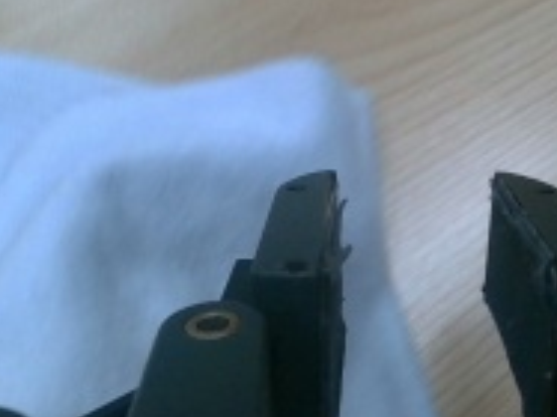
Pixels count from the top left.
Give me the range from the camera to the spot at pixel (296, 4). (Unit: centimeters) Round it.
Roughly 16 cm.
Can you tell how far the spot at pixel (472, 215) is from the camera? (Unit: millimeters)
That's 133 mm.
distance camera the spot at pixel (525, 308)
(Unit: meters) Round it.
Around 0.09 m.
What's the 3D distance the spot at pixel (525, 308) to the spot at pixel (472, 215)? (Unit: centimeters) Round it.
Straight line: 5 cm.
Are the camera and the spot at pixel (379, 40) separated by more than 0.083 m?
yes
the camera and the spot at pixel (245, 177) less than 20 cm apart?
yes
